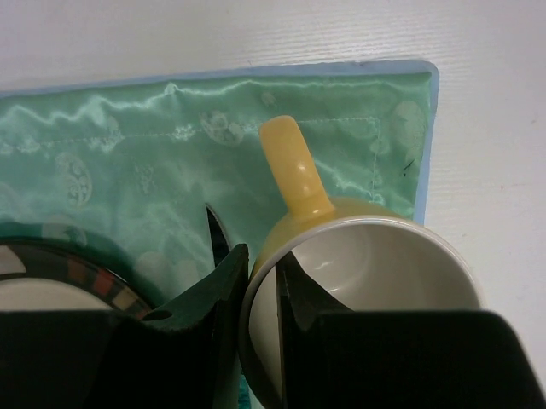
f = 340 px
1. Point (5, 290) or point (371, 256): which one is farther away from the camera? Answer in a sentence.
Of point (5, 290) and point (371, 256), the one farther from the camera is point (5, 290).
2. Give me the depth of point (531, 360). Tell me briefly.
From the viewpoint of this photo, point (531, 360) is 27.8cm away.
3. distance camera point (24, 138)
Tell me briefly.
The camera sees point (24, 138) at a depth of 21.0cm.
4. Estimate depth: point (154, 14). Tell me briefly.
The scene depth at point (154, 14) is 20.7cm.
